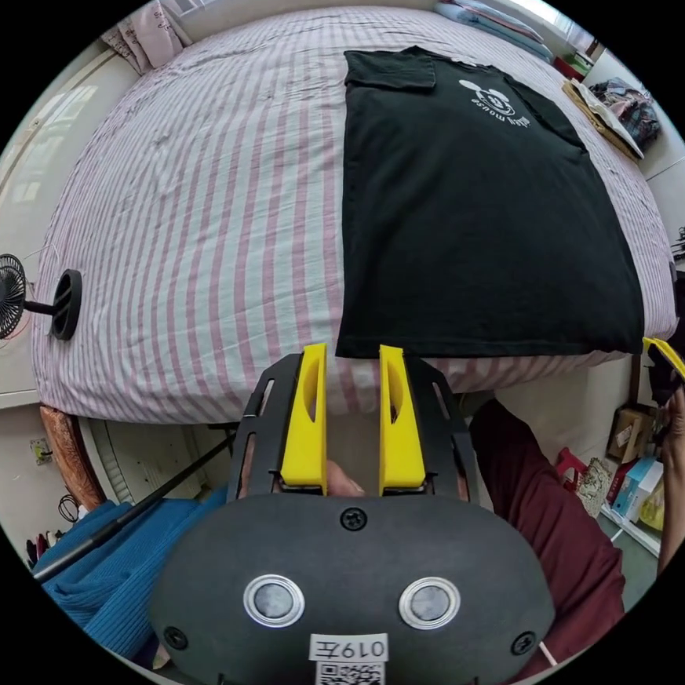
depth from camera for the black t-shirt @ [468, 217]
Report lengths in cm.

23.4 centimetres

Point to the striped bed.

[202, 224]

